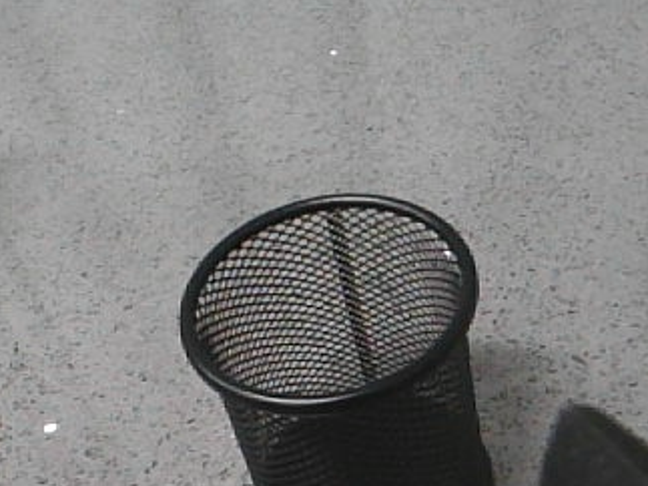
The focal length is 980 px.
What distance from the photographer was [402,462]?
0.29 m

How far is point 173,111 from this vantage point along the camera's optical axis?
572mm

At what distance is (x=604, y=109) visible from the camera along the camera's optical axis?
1.621ft

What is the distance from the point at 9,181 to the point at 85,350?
16.2 centimetres

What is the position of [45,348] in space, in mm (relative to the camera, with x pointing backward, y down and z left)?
(-436, 47, 125)

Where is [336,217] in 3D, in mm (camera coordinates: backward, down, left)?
(-326, -8, -4)

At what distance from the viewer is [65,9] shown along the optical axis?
2.333ft

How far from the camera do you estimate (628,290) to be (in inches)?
15.70

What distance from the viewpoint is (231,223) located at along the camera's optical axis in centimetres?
48.0

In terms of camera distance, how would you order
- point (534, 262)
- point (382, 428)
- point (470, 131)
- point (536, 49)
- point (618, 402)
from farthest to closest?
1. point (536, 49)
2. point (470, 131)
3. point (534, 262)
4. point (618, 402)
5. point (382, 428)

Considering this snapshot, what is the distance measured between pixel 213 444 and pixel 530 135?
224 millimetres

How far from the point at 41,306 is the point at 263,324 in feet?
0.56

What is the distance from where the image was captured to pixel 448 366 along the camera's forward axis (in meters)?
0.28

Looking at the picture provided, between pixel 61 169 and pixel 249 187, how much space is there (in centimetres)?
12.1

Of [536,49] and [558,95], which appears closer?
[558,95]

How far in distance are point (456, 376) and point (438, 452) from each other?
2.5 centimetres

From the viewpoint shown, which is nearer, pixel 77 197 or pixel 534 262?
pixel 534 262

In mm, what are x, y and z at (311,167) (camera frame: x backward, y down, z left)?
(-504, -39, 6)

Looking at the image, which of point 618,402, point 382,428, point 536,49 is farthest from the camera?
point 536,49

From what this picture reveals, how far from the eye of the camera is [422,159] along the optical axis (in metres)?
0.49

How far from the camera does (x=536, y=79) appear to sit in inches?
20.69

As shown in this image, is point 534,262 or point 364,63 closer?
point 534,262

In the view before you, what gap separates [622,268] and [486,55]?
0.19 meters
